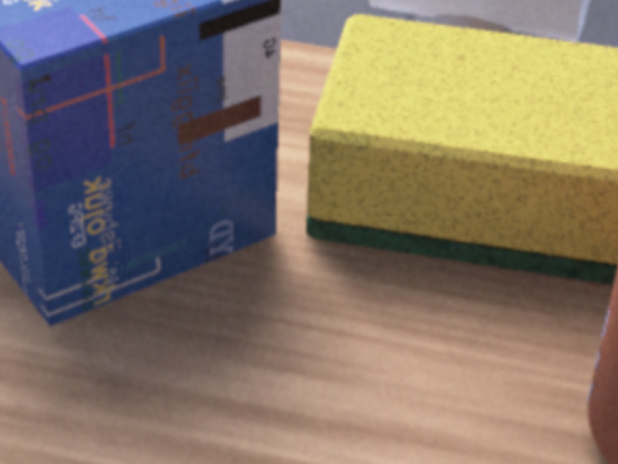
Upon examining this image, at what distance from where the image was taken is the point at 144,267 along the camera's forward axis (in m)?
0.376

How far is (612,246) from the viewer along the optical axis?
0.379 metres

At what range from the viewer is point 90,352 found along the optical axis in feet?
1.193

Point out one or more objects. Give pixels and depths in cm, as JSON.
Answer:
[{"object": "sponge", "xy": [481, 146], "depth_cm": 37.2}]

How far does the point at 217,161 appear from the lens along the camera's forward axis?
1.213 ft
